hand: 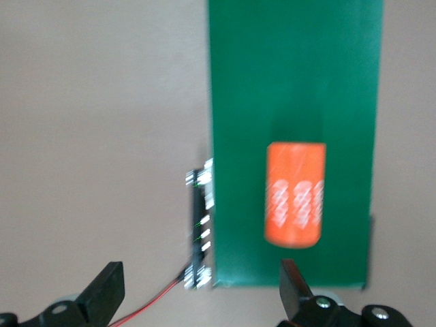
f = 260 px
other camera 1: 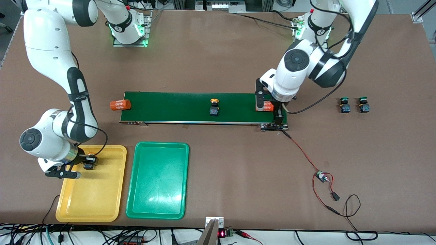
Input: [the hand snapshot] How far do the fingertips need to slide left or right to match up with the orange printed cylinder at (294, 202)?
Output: 6.9 cm right
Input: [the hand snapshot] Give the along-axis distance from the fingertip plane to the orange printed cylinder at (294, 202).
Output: 4.7 cm
